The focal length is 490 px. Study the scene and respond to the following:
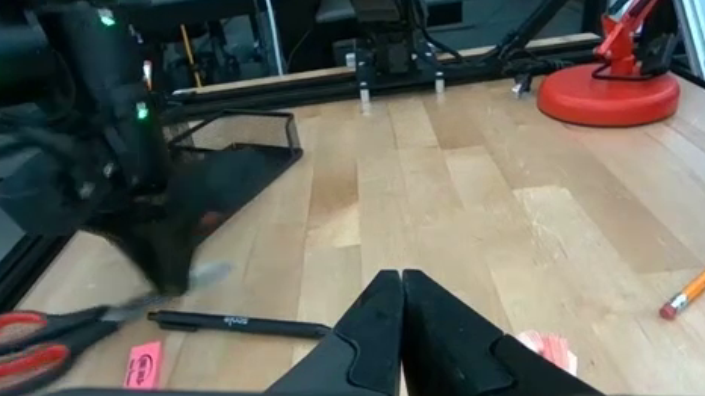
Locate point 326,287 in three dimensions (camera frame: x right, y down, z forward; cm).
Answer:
(-2.0, 6.7, 36.4)

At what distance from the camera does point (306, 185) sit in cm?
51.1

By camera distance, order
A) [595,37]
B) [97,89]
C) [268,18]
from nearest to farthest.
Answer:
[97,89] → [595,37] → [268,18]

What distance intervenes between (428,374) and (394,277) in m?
0.026

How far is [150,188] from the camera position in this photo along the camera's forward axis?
316 mm

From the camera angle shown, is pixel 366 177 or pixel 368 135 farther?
pixel 368 135

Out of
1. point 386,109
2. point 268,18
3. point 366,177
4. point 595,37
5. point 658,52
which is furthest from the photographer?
point 268,18

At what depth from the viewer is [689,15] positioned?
611 mm

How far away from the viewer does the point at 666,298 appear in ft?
1.028

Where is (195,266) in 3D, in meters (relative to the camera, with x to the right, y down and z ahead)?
(-0.133, 0.058, 0.409)

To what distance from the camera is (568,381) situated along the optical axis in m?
0.061

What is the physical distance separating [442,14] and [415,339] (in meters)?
0.999

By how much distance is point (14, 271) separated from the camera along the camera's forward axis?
40.5cm

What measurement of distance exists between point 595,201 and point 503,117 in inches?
8.15

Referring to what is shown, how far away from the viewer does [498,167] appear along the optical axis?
1.602 ft

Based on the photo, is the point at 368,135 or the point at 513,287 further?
the point at 368,135

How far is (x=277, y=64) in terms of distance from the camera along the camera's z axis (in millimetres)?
1008

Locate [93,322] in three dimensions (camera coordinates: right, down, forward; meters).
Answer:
(-0.193, 0.093, 0.355)

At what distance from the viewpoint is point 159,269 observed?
35.0 cm

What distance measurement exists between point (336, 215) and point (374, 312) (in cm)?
37.0

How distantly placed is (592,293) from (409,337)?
0.928 feet

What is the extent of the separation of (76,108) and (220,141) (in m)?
0.312

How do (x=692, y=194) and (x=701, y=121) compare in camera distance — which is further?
(x=701, y=121)
